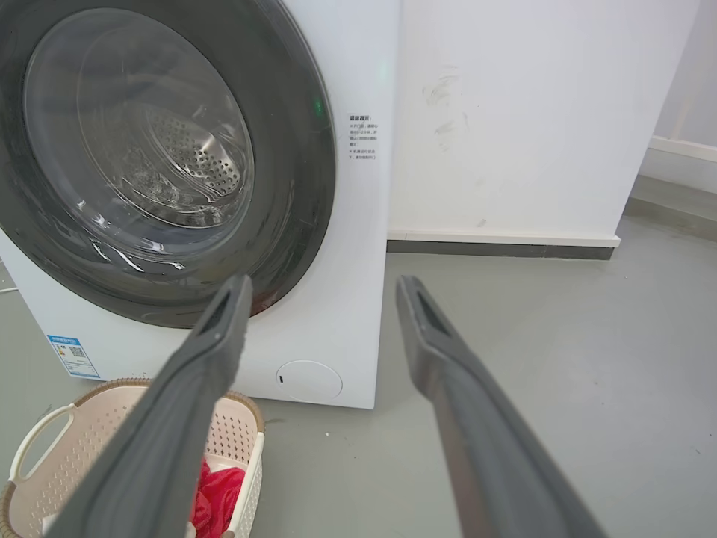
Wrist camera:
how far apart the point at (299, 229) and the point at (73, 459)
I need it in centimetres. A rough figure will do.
around 48 centimetres
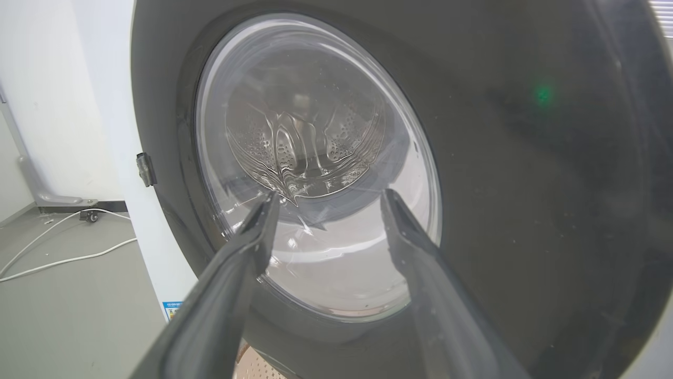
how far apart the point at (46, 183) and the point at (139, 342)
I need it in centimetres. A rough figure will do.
around 83 centimetres
